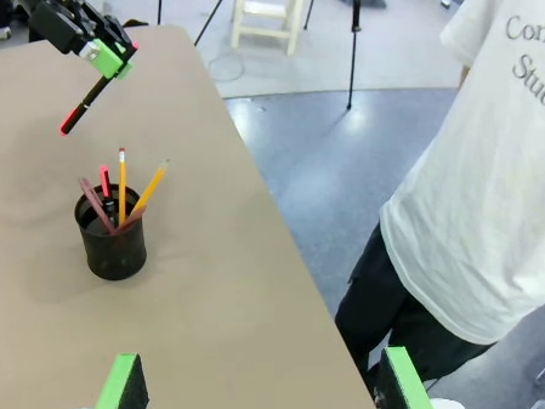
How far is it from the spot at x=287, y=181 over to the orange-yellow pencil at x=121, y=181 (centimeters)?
about 158.5 cm
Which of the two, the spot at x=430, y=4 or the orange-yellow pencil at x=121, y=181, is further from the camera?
the spot at x=430, y=4
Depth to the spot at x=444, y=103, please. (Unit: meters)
about 2.880 m
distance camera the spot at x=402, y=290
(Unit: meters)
about 0.810 m
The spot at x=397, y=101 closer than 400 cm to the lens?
yes
